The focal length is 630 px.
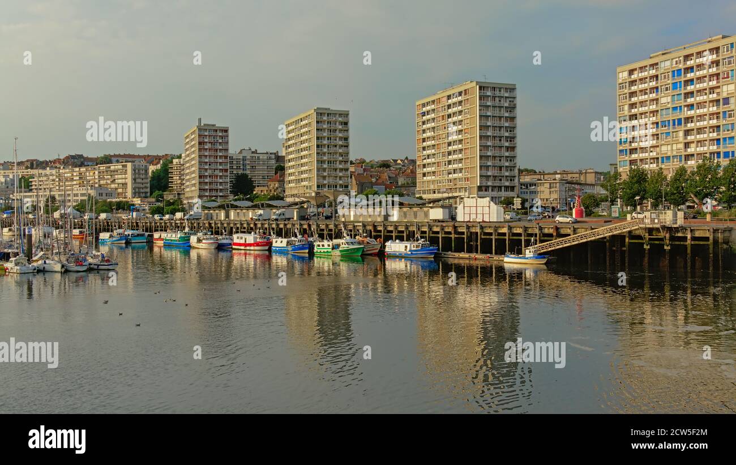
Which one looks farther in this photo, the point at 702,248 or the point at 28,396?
the point at 702,248

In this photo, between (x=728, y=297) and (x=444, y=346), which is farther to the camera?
(x=728, y=297)

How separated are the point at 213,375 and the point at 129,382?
10.5 feet

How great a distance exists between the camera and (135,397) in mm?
23078

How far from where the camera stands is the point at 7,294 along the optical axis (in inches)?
1896

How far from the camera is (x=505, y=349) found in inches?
1147

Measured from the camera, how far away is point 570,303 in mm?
40688

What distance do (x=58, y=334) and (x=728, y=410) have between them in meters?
31.0

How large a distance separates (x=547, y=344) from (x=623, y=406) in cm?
821

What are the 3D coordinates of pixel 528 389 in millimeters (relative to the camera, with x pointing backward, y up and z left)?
(-23609, -5894, -6032)

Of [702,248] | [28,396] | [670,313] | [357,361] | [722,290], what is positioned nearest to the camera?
[28,396]

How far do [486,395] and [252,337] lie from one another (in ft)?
46.0

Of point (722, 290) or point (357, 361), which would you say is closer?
point (357, 361)

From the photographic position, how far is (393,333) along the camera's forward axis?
3306 cm

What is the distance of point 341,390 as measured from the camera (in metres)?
23.6

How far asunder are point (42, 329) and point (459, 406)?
24.4 metres

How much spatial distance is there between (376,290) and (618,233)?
26.4m

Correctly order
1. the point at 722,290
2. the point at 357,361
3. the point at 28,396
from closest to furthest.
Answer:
the point at 28,396, the point at 357,361, the point at 722,290

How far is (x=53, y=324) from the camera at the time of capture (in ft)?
117

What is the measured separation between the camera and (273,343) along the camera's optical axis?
30953mm

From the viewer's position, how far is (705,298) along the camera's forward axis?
136 feet

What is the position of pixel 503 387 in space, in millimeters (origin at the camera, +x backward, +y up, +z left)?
(-23781, -5872, -5112)

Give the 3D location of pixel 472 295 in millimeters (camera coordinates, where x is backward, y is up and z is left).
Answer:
(-45656, -4567, -7592)
